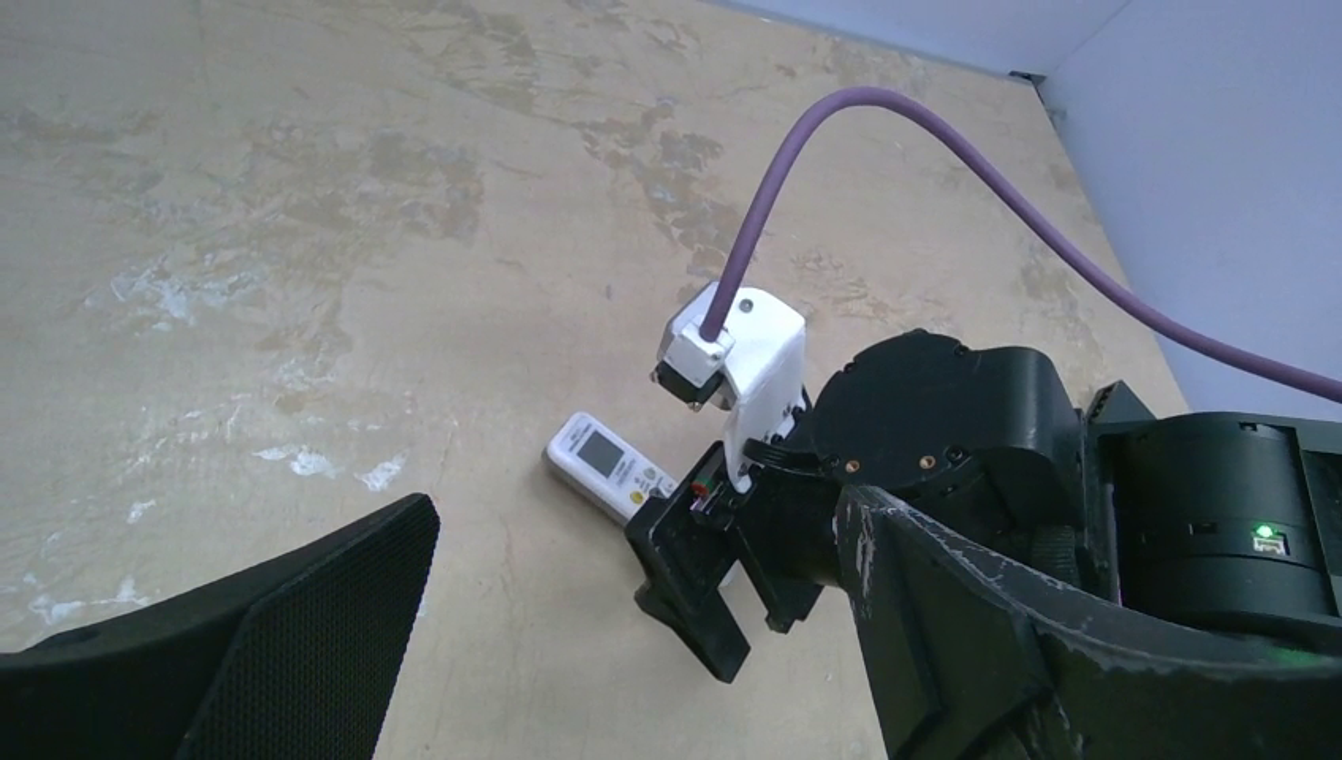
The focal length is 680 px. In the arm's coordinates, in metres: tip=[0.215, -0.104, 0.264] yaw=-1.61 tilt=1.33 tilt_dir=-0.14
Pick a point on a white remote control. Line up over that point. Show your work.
White remote control: at (598, 463)
Going straight down, the gripper lands at: (483, 635)
Error right in the picture: about 0.051 m
Error up in the picture: about 0.096 m
Picture right, in the arm's axes = (cos(yaw), sin(yaw)) = (cos(-1.61), sin(-1.61)) = (-0.039, -0.999)
Picture up, in the arm's axes = (-sin(yaw), cos(yaw)) = (0.999, -0.039)
Move = error right * picture right + error up * picture up = 0.051 * (-0.039, -0.999) + 0.096 * (0.999, -0.039) = (0.094, -0.055) m
Target = tip + move = (0.215, -0.104) + (0.094, -0.055) = (0.309, -0.159) m
Distance to move = sqrt(0.094^2 + (-0.055)^2) = 0.109 m
Already lined up (within 0.02 m)? 0.109 >= 0.02, so no
